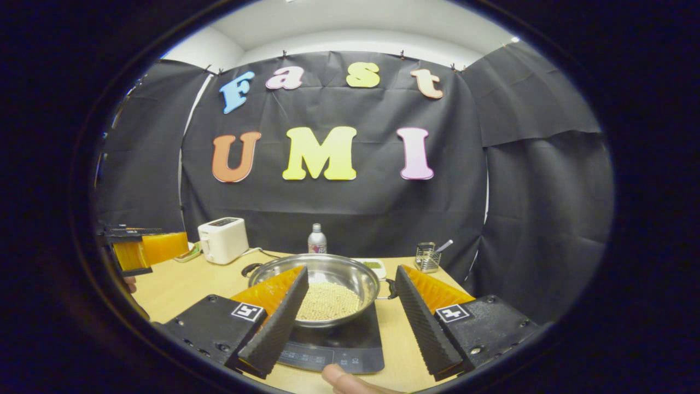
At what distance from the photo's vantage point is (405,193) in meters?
0.809

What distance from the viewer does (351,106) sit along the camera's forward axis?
81.3cm

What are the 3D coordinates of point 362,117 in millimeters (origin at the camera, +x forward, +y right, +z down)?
(818, 58, -497)

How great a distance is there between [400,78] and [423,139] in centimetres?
51.1

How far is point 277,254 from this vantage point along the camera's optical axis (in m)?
0.701

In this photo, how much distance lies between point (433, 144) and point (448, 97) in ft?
1.425

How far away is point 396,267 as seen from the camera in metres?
0.602

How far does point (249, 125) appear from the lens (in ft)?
2.474

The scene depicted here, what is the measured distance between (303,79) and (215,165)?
30.39 inches

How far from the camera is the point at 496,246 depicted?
631mm

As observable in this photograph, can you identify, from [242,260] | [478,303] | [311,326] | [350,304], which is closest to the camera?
[478,303]

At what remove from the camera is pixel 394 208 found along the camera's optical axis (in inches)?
32.09

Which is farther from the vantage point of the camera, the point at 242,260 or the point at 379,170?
the point at 379,170

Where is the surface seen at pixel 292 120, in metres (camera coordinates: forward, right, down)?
(0.803, -0.317, -0.491)

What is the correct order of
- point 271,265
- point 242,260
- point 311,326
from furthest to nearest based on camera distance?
point 242,260, point 271,265, point 311,326

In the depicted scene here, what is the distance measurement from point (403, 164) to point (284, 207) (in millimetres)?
628

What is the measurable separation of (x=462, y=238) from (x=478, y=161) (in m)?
0.498

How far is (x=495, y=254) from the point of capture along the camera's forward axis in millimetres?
625

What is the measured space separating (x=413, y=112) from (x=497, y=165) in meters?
0.564

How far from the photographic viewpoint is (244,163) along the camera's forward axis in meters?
0.771

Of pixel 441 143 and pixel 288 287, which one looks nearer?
pixel 288 287

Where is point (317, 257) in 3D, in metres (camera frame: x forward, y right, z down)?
(0.440, -0.092, 0.169)
